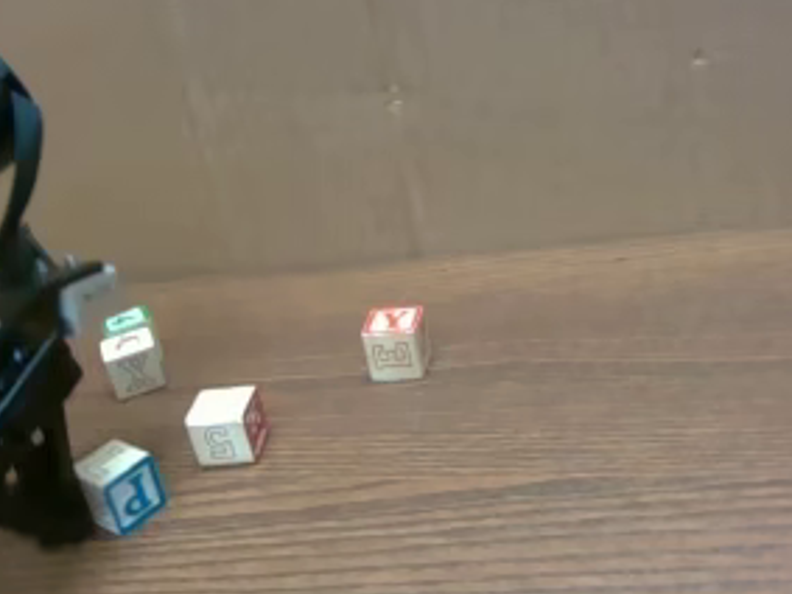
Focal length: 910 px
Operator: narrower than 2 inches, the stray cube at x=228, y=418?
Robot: Yes.
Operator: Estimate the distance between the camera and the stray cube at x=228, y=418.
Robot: 17.7 inches.
